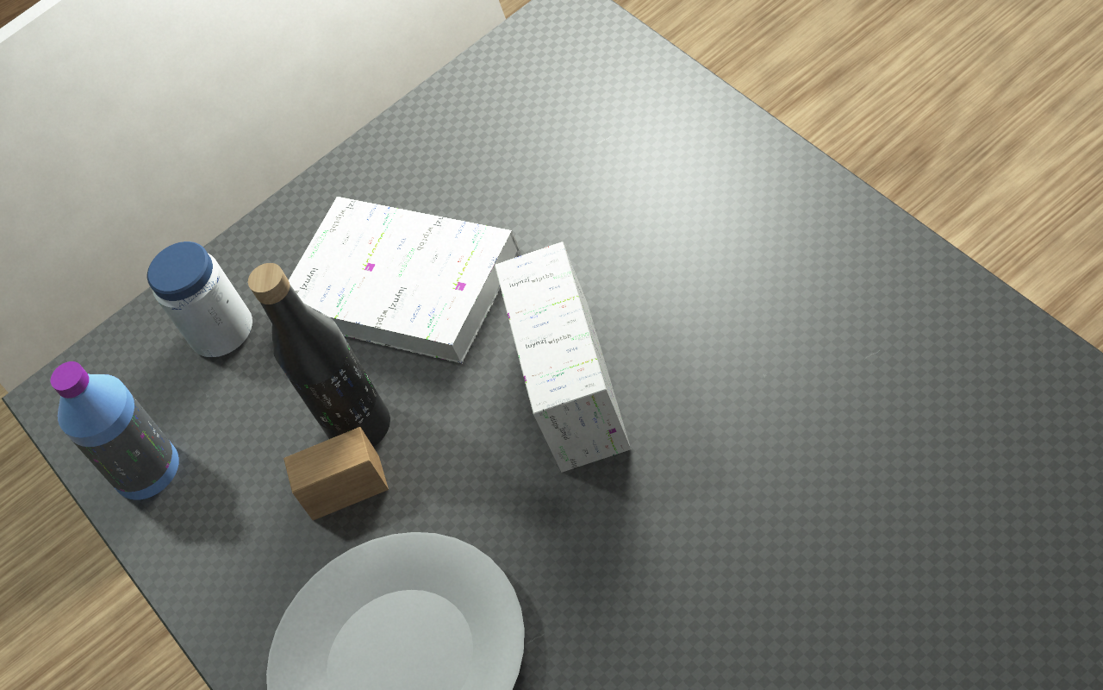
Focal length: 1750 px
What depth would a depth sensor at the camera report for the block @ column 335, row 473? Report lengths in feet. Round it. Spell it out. five feet
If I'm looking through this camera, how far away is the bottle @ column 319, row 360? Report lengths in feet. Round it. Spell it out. five feet
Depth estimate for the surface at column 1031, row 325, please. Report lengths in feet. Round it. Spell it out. five feet
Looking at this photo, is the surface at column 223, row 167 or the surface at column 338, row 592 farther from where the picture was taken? the surface at column 223, row 167
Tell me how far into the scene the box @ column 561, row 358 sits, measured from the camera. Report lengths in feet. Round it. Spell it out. five feet
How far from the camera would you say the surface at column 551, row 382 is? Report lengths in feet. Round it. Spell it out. five feet
